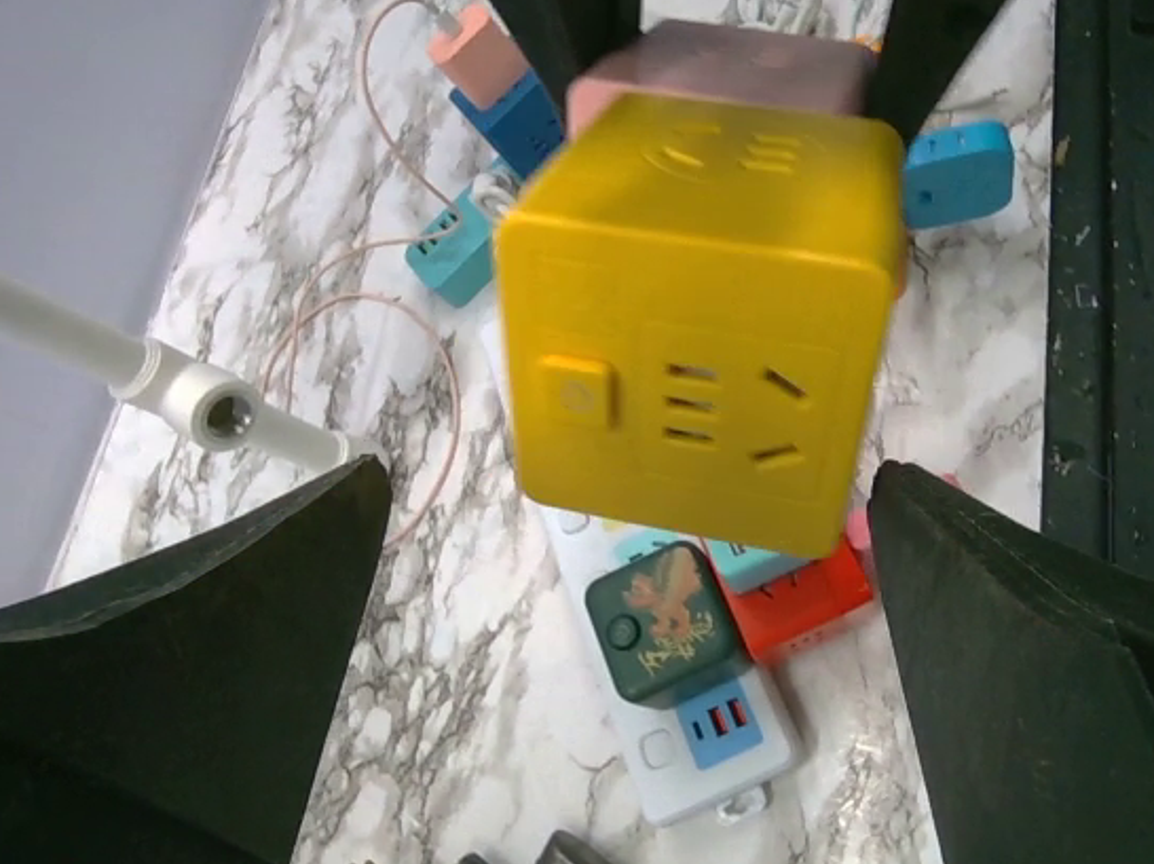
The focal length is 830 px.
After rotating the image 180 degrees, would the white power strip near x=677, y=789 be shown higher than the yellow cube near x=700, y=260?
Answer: Yes
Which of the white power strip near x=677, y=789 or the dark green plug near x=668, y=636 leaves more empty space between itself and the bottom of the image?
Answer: The dark green plug
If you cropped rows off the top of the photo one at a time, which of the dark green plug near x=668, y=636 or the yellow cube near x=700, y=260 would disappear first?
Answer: The yellow cube
